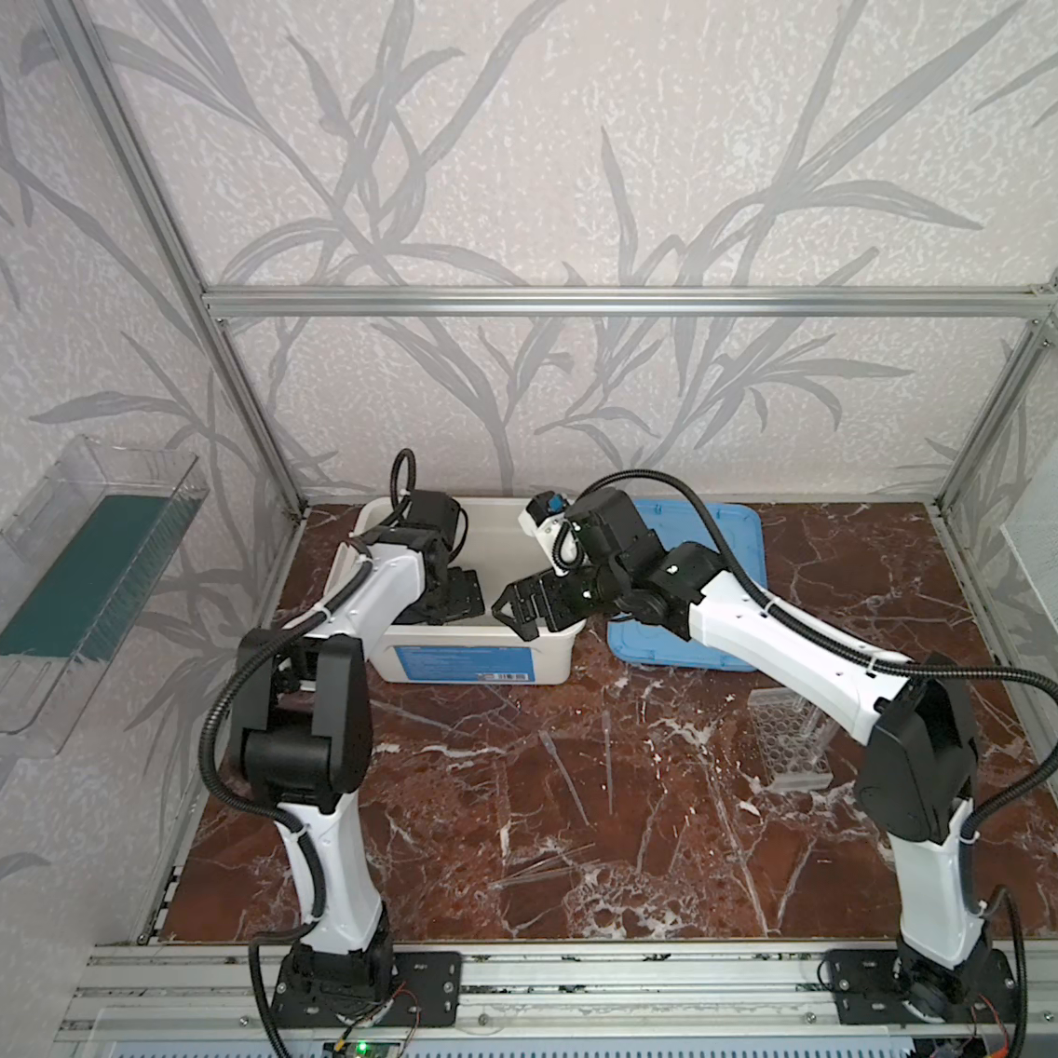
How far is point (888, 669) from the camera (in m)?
0.514
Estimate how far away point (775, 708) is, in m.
0.964
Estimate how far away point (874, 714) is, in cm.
50.4
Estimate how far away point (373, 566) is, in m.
0.651
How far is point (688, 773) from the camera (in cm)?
91.7
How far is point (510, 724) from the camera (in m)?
0.960
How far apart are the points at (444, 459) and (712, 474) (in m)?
0.480
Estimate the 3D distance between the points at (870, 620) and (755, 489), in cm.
32.7
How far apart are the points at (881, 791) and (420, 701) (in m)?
0.656
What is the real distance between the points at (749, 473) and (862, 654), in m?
0.760
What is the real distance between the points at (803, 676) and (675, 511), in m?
0.687
